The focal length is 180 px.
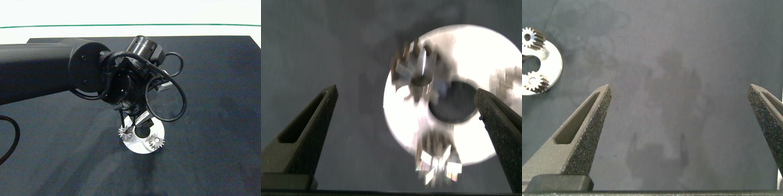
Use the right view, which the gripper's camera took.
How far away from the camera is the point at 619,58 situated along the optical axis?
0.43 meters

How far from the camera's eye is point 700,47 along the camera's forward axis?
1.453ft

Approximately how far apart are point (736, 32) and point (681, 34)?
0.15m

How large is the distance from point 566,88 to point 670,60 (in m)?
0.25

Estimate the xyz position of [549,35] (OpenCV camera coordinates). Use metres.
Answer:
(-0.247, -0.152, 0.439)

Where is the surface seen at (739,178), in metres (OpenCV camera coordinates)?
(0.195, 0.181, 0.383)

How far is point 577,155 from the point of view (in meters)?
0.08

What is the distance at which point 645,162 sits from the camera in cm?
38.5

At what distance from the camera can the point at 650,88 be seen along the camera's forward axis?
41.9cm

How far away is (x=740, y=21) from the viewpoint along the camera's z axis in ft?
1.51

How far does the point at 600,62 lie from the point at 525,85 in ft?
0.55

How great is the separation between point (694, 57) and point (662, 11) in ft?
0.49

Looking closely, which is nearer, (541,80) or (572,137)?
(572,137)

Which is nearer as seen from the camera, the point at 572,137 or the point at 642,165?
the point at 572,137

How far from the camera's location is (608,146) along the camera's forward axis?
390 millimetres

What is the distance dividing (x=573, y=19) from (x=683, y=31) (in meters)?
0.28

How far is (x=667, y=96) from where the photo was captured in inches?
16.38

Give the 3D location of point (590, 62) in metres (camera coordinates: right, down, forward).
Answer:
(-0.147, -0.085, 0.428)

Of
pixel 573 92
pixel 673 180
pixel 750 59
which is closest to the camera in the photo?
pixel 673 180

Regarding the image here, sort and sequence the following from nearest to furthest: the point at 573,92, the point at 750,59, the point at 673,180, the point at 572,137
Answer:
the point at 572,137
the point at 673,180
the point at 573,92
the point at 750,59

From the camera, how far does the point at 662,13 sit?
0.46 m

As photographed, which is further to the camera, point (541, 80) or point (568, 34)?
point (568, 34)

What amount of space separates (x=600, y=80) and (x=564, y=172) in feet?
1.20
